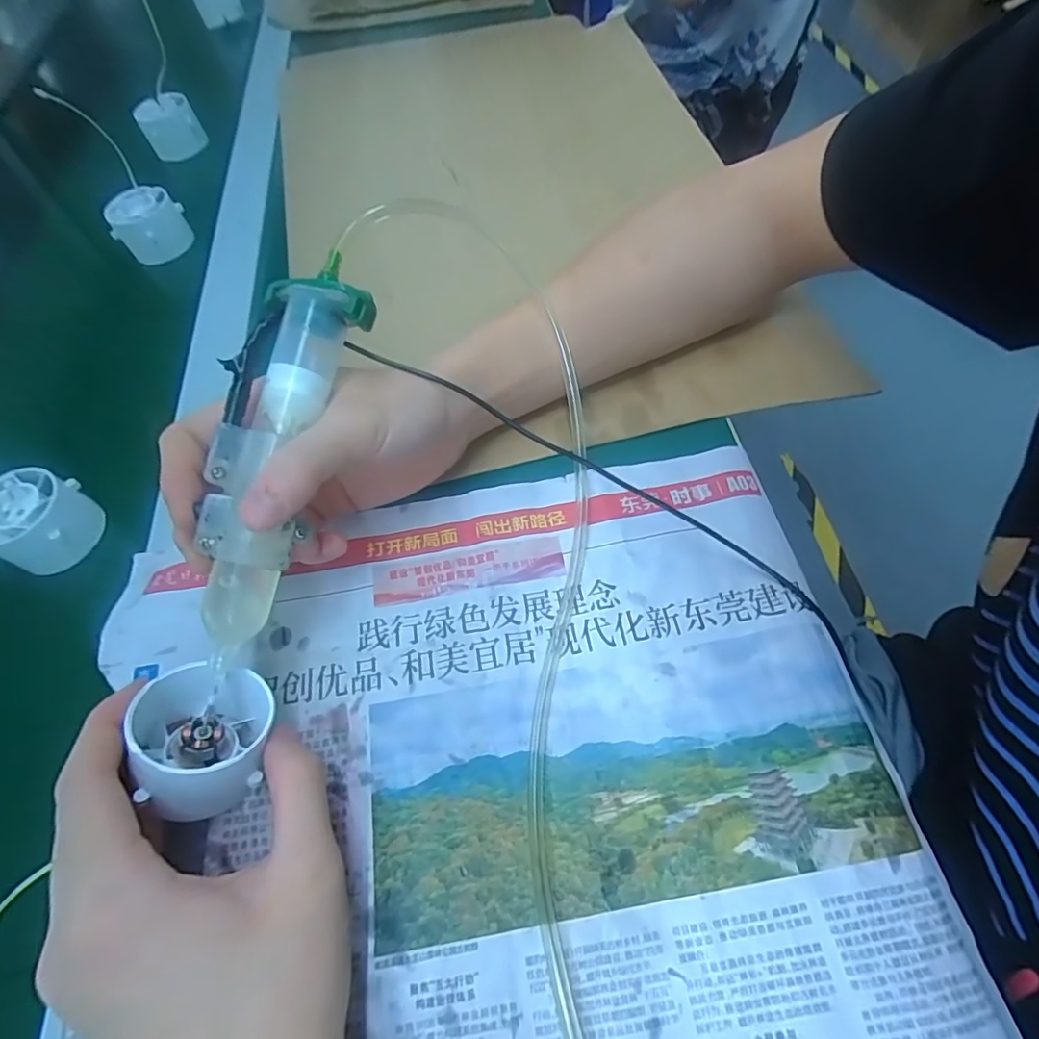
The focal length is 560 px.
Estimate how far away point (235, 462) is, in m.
0.221
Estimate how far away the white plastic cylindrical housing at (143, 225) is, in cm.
47.1
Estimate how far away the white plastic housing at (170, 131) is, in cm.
55.4
